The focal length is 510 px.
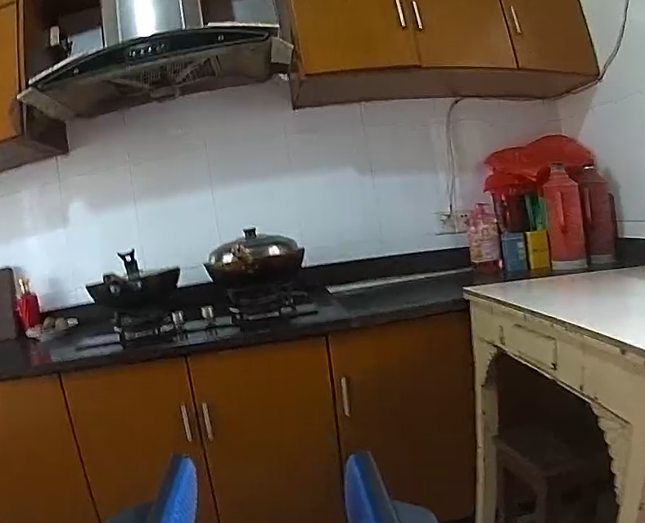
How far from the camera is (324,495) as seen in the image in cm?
132.4

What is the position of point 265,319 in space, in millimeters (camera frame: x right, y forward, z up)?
(-156, 1370, -160)

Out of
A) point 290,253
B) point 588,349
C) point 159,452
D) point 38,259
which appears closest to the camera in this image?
point 588,349

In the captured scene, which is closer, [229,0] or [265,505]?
[265,505]

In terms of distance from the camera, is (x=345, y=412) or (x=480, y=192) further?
(x=480, y=192)

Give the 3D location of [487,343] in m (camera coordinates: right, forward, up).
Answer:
(0.409, 1.185, -0.191)

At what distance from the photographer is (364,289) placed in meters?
1.710

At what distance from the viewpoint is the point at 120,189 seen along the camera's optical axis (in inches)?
69.59

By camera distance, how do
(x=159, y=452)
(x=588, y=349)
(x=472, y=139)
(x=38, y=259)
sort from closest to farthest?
(x=588, y=349), (x=159, y=452), (x=38, y=259), (x=472, y=139)

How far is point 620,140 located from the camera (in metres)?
1.570

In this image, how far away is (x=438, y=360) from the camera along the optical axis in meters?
1.333

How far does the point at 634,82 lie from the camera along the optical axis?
4.631 feet

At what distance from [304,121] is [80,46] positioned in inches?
37.58

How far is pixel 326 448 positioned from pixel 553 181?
1.140 meters

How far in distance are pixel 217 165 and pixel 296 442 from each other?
1.035 metres

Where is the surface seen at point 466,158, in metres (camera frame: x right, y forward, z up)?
(0.566, 1.909, 0.416)

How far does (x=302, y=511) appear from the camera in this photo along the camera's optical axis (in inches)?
51.97

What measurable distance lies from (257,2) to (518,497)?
1.914 metres

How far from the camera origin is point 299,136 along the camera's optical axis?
6.029ft

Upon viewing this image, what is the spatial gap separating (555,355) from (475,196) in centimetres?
118.0

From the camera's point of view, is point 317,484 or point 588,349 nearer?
point 588,349

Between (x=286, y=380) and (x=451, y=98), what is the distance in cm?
129.9

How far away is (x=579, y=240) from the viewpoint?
61.16 inches
